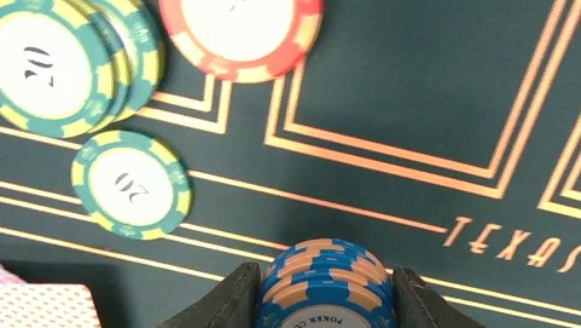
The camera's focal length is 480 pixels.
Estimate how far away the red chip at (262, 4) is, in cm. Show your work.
Actual size ≈ 4.1 cm
Edge pixels: (158, 4), (321, 4)
Size in pixels = 321 − 158 = 163 px
Depth = focal length × actual size / size in pixels = 480 × 4.1 / 163 = 12.1 cm
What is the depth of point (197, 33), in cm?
12.1
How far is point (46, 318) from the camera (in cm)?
16.4
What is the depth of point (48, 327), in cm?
16.5
